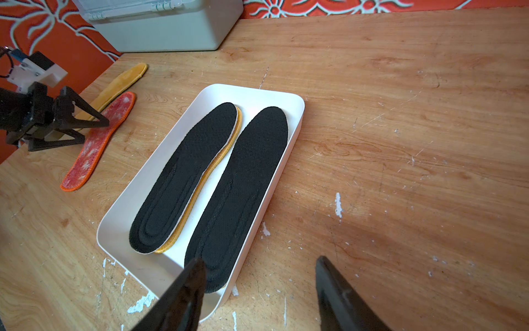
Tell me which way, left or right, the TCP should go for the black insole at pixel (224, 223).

Left

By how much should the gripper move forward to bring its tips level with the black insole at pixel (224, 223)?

9.8 centimetres

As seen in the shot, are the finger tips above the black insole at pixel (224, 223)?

No

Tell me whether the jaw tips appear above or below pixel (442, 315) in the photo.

Above

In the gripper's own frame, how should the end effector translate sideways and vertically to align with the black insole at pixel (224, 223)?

Left 4.0 centimetres, down 6.7 centimetres

